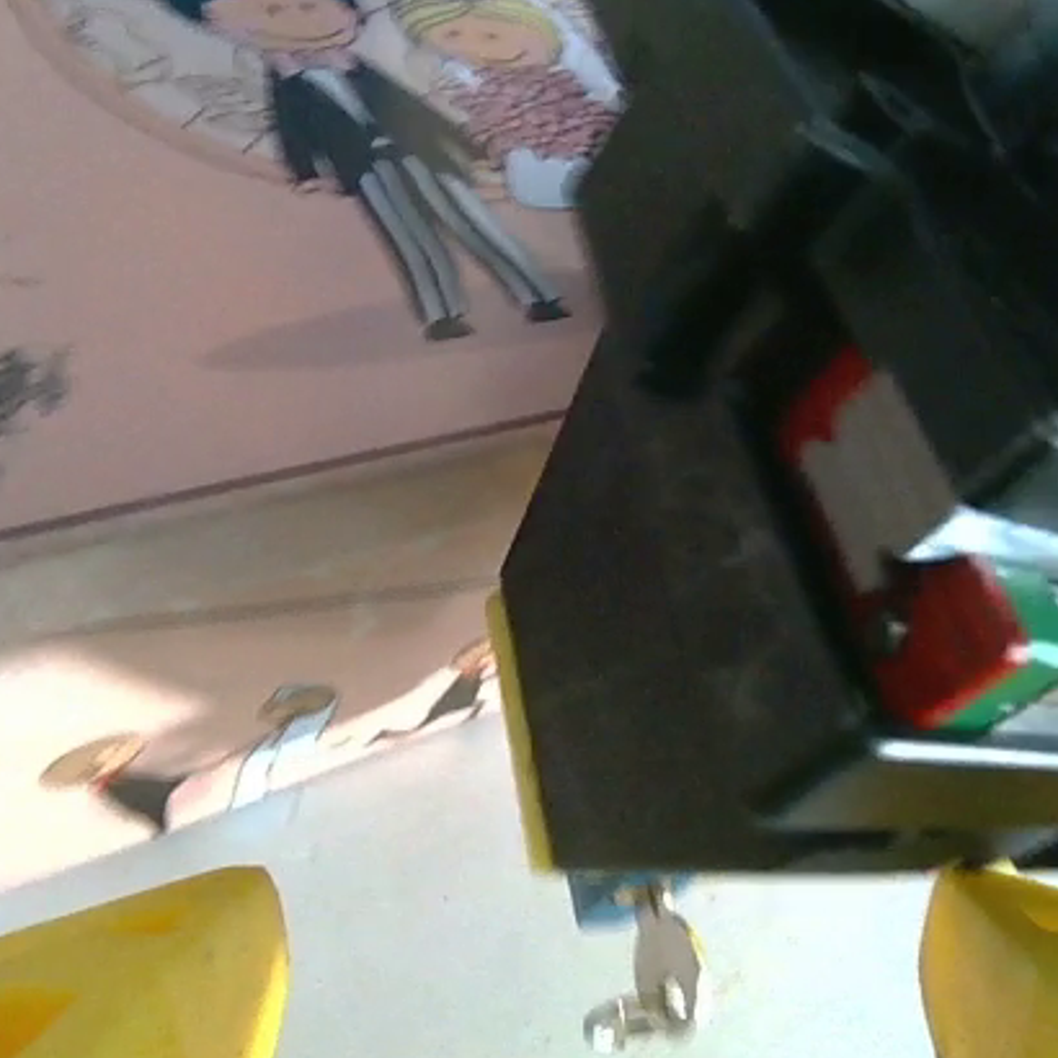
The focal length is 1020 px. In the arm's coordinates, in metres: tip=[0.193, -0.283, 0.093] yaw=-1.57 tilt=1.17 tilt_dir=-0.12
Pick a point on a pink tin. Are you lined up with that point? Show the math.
Pink tin: at (68, 341)
Spot straight below the gripper: (601, 920)
Gap right in the image ≈ -0.064 m
Gap up in the image ≈ 0.059 m
Image right, in the arm's axes = (cos(yaw), sin(yaw)) = (cos(-1.57), sin(-1.57)) = (0.001, -1.000)
Image up, in the arm's axes = (-sin(yaw), cos(yaw)) = (1.000, 0.001)
Move = gap right × image right + gap up × image up = -0.064 × (0.001, -1.000) + 0.059 × (1.000, 0.001) = (0.059, 0.064) m
New position = tip + move = (0.193, -0.283) + (0.059, 0.064) = (0.252, -0.219) m
Distance to move = √(0.059² + 0.064²) = 0.087 m
Lined up (within 0.02 m)? 0.087 ≥ 0.02, so no
